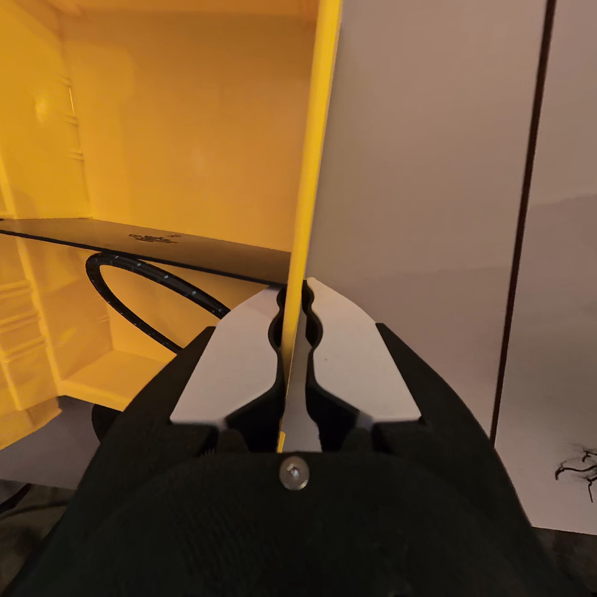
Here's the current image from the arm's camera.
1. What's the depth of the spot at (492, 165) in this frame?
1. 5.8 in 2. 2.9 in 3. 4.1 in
1.
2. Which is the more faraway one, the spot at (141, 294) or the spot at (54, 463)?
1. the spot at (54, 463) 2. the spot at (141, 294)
1.
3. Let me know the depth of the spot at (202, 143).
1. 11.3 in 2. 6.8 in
2.
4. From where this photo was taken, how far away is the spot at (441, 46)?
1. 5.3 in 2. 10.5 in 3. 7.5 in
1.
